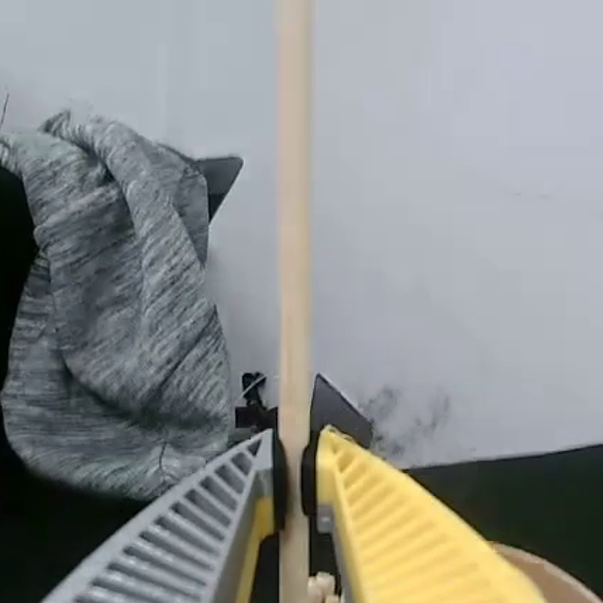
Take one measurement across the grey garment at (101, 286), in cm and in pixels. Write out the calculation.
Physical size ≈ 28.2 cm
Opposite edges: (69, 114), (141, 498)
Size in pixels = √((141 - 69)² + (498 - 114)²) = 391 px
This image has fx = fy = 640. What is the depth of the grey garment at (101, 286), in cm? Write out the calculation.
Distance from the camera = focal length · physical size / size in pixels = 640 · 28.2 / 391 = 46.2 cm
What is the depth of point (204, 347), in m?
0.45
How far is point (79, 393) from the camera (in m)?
0.47
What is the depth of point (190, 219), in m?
0.53
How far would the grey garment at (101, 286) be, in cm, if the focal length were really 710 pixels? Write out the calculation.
Distance from the camera = focal length · physical size / size in pixels = 710 · 28.2 / 391 = 51.2 cm
